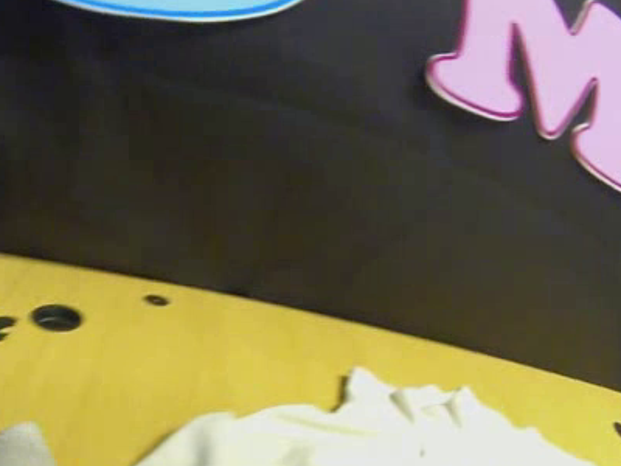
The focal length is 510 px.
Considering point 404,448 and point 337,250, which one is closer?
point 404,448

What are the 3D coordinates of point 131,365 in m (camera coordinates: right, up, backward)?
(-0.155, -0.132, -0.400)

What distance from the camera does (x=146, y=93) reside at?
440 mm

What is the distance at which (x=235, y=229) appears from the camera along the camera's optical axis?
0.538 meters

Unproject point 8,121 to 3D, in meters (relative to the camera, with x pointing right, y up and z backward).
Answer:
(-0.277, 0.141, -0.421)

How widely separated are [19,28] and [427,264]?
0.507 metres

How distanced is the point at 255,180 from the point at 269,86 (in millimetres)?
112

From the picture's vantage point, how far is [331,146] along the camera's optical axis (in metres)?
0.503

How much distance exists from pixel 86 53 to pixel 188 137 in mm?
132

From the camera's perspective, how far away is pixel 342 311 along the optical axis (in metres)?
0.621

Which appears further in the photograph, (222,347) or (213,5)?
(222,347)

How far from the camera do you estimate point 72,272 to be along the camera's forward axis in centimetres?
54.7

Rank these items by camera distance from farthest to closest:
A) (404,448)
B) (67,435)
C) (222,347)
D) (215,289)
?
(215,289) → (222,347) → (404,448) → (67,435)

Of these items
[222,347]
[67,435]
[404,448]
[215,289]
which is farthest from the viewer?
[215,289]

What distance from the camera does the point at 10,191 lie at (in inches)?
18.23

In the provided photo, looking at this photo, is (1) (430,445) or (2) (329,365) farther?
(2) (329,365)

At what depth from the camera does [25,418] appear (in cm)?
28.6

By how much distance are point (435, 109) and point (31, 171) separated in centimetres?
42.6

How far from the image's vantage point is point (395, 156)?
1.700ft

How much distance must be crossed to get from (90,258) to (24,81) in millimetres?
246

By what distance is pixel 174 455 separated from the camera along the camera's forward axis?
28.9 centimetres

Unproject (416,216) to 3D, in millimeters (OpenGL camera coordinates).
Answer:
(123, 26, -559)

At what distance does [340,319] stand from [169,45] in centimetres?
40.2
